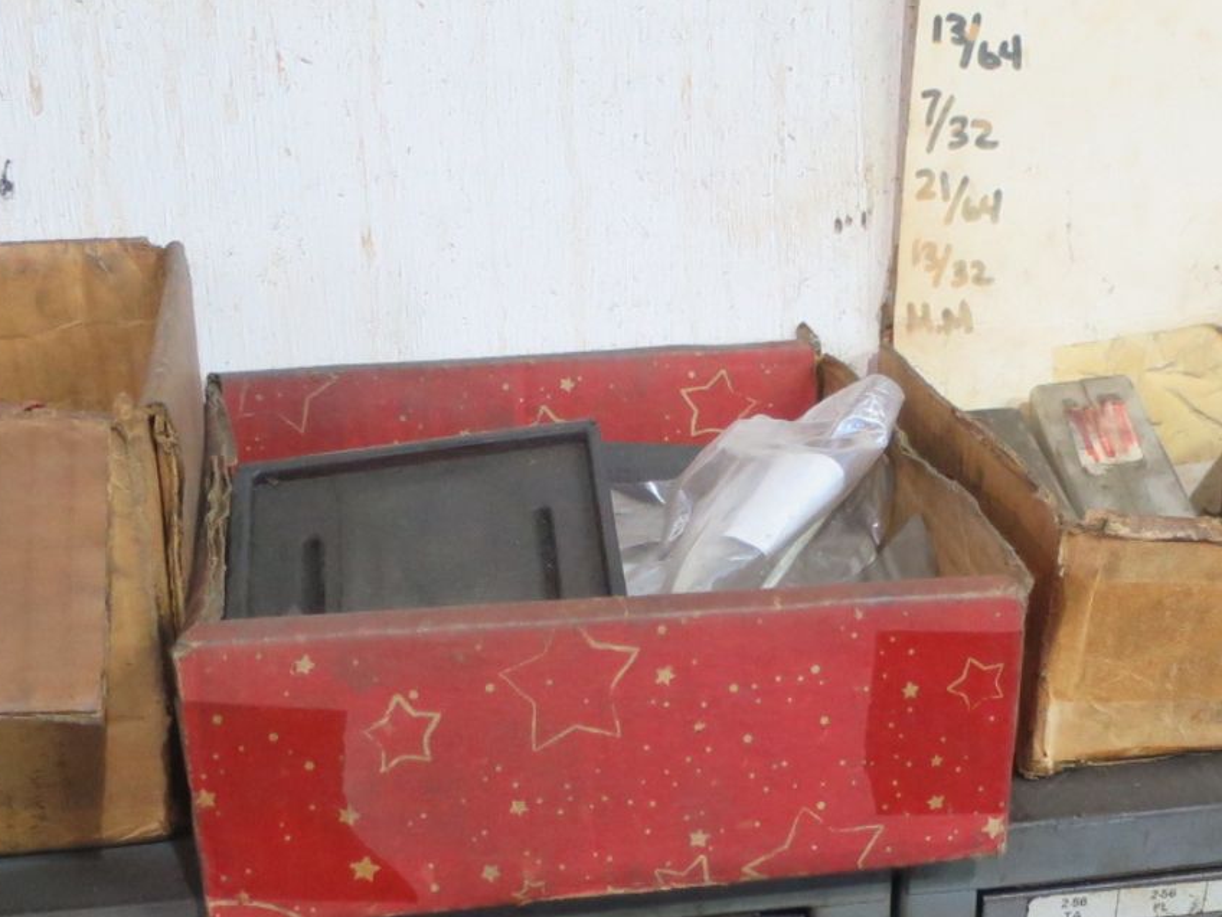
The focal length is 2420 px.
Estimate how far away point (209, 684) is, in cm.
66.9
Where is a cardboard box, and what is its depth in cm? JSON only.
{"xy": [584, 687], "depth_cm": 69.2}
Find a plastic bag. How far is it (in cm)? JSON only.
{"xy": [765, 495], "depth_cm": 82.2}
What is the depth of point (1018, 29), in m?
0.909
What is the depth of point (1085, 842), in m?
0.783
